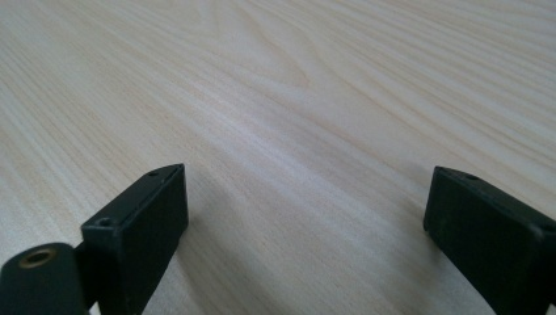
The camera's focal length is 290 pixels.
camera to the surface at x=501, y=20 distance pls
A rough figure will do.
6 inches
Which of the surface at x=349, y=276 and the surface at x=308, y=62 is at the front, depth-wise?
The surface at x=349, y=276
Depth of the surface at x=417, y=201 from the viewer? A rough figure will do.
4 inches
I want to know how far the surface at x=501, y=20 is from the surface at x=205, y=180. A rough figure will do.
7 inches
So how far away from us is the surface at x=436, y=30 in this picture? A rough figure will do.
6 inches
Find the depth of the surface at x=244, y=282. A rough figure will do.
4 inches
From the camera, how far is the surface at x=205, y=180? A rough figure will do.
4 inches
